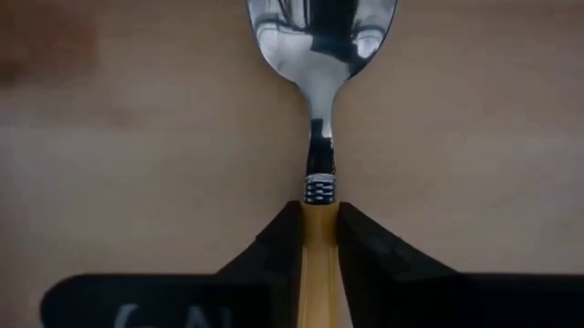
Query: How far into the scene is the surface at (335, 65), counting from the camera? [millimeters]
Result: 91
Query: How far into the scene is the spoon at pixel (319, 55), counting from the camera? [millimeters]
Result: 90
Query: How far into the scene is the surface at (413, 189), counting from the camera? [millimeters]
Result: 114
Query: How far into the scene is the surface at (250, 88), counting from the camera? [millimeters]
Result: 99
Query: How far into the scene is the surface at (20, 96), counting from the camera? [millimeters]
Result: 95
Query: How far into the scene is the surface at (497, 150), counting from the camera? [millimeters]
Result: 112
